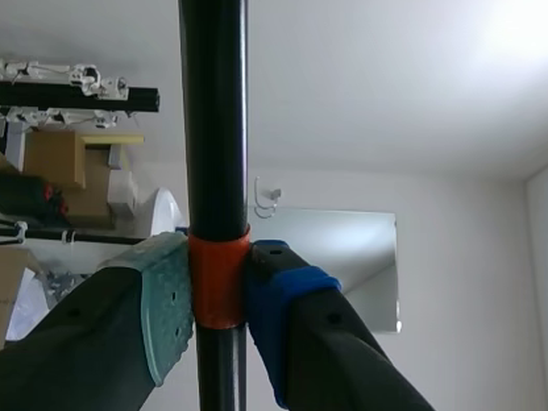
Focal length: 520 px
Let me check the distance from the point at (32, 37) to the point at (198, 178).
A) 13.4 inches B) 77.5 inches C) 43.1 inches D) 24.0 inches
B

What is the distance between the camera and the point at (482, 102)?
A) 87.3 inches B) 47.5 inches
A

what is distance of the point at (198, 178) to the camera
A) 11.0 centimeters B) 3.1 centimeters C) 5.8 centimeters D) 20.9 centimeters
A

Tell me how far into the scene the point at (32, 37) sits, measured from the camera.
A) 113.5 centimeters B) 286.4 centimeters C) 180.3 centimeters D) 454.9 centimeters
C

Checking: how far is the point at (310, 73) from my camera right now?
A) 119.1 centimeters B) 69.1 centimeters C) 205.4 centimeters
C

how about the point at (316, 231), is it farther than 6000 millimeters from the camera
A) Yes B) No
B

